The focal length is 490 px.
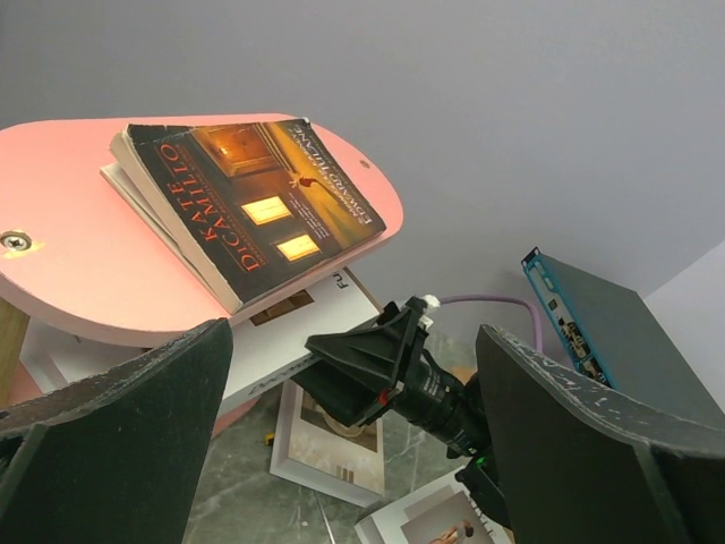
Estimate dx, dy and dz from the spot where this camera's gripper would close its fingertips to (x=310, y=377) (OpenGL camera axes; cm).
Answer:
(-4.5, -8.0, -30.7)

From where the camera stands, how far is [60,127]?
31.7cm

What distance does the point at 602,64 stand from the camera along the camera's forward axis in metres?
0.694

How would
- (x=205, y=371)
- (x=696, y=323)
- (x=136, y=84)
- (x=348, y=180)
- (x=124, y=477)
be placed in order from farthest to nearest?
(x=696, y=323), (x=136, y=84), (x=348, y=180), (x=205, y=371), (x=124, y=477)

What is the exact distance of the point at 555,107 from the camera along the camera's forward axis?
2.408 ft

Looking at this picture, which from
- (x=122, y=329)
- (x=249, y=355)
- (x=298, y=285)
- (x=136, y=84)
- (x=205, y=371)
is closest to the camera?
(x=205, y=371)

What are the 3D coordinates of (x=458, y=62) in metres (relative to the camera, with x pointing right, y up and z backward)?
(0.135, 0.294, -0.684)

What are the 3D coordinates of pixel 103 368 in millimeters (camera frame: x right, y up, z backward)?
(-189, -71, -359)

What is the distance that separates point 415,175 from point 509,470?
2.370 ft

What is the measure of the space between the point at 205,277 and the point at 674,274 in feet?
3.325

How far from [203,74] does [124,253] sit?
1.592 ft

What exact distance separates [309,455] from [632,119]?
69.2 cm

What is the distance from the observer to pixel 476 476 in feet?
1.485

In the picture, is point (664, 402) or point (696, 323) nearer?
point (664, 402)

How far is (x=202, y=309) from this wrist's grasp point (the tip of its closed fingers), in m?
0.159

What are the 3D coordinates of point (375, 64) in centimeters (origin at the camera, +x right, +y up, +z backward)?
(1.8, 28.9, -68.0)

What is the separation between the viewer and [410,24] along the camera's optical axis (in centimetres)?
64.8

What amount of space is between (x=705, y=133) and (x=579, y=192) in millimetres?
209

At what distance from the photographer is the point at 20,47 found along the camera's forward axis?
64.4 cm

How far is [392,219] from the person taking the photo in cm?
48.8

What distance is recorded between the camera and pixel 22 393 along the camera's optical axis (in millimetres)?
355

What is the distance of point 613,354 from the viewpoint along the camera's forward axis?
2.376 feet

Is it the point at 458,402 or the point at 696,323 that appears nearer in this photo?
the point at 458,402

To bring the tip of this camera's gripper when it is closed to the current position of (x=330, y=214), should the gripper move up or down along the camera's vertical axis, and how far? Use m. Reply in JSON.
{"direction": "up", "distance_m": 0.065}

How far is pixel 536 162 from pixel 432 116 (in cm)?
20.0

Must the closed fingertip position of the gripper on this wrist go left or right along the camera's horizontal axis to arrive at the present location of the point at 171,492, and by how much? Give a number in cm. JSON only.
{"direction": "left", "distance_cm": 3.9}
